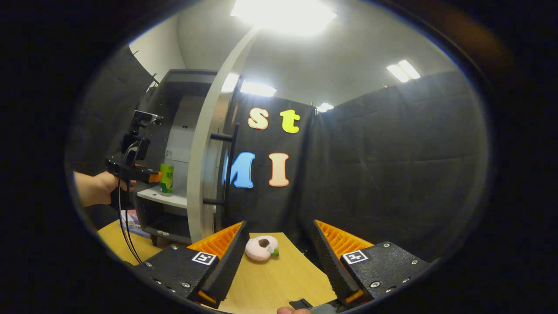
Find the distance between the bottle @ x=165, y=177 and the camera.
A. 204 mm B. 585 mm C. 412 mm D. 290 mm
C.

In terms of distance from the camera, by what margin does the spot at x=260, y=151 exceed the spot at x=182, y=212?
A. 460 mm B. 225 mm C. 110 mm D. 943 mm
A.

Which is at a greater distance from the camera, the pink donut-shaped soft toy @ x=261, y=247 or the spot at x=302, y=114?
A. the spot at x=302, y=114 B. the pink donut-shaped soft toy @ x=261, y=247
A.

